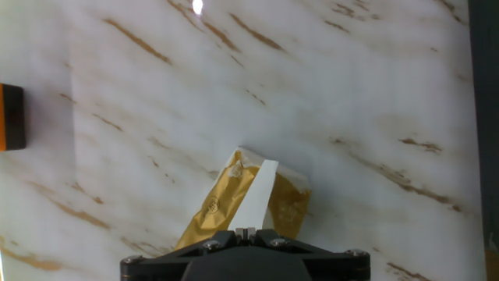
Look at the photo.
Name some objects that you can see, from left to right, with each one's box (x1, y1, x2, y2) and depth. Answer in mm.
orange and black box: [0, 84, 26, 152]; 381 mm
gold foil packet: [175, 148, 311, 250]; 345 mm

